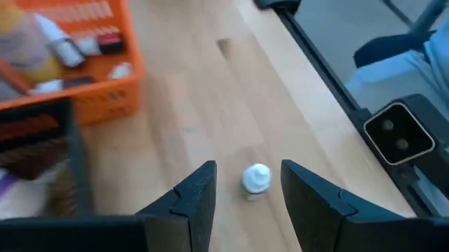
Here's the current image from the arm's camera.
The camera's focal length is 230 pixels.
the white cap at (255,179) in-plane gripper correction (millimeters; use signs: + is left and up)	(-9, -27)
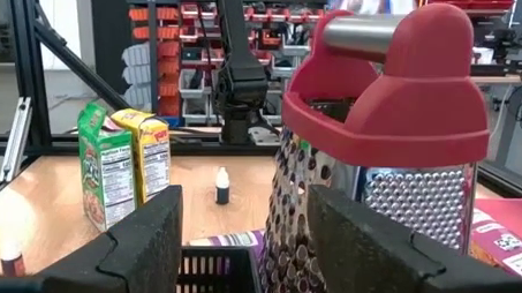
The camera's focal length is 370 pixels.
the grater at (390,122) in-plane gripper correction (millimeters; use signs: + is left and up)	(-70, 3)
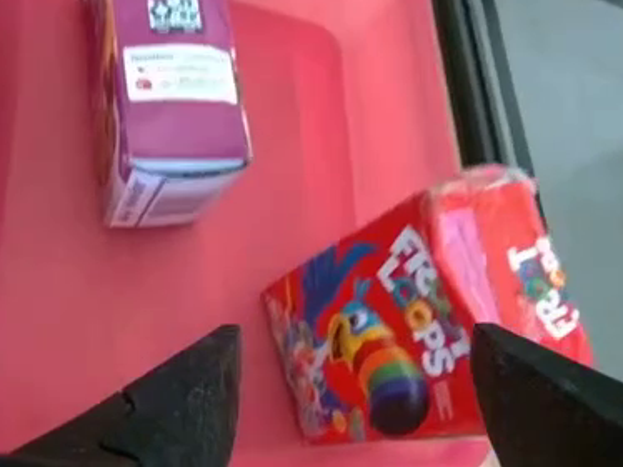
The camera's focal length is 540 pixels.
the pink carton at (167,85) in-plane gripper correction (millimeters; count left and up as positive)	(54, 45)
